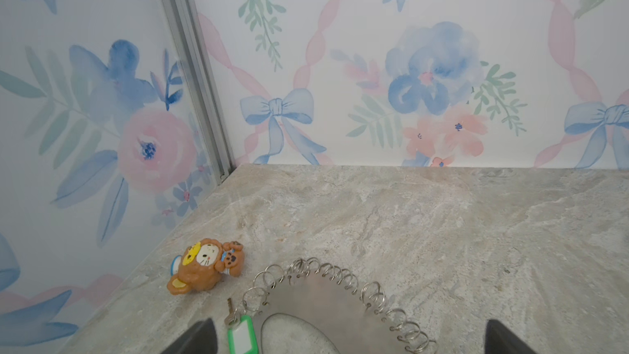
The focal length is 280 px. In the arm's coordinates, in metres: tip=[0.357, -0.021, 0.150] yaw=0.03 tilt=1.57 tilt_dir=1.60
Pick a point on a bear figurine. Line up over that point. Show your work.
Bear figurine: pixel (206, 265)
Going straight down, the gripper lands: below the image
Error right in the image: about -0.147 m
Error up in the image: about 0.145 m
Image right, in the arm's axes = (cos(yaw), sin(yaw)) = (cos(0.03), sin(0.03)) = (1.000, 0.030)
Image up, in the arm's axes = (-sin(yaw), cos(yaw)) = (-0.030, 1.000)
Move = error right * image right + error up * image up = -0.147 * (1.000, 0.030) + 0.145 * (-0.030, 1.000) = (-0.151, 0.141) m
New position = tip + move = (0.357, -0.021) + (-0.151, 0.141) = (0.206, 0.120) m
Distance to move = sqrt((-0.151)^2 + 0.141^2) = 0.207 m
Lined up before the move (within 0.02 m)? 0.207 >= 0.02, so no
